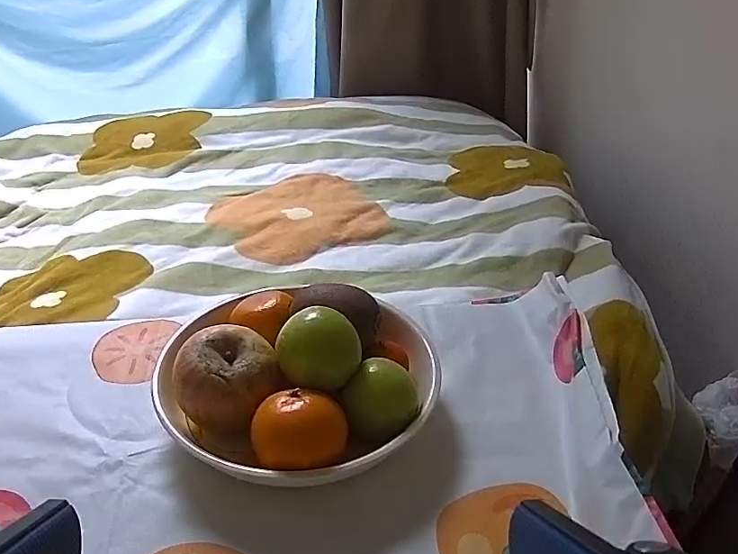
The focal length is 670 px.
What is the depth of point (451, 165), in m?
1.202
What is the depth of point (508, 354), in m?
0.518
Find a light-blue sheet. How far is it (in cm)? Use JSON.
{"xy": [92, 2], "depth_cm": 154.4}
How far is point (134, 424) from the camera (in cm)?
48.3
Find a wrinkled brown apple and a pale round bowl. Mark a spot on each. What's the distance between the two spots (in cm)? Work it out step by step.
Wrinkled brown apple: pixel (224, 377), depth ≈ 42.2 cm
Pale round bowl: pixel (407, 344), depth ≈ 49.8 cm
Gap in the image plane ≈ 13.1 cm
Depth gap = 49.8 − 42.2 = 7.6 cm
Total distance = √(gap in the image plane² + depth gap²) = √(13.1² + 7.6²) = 15.1 cm
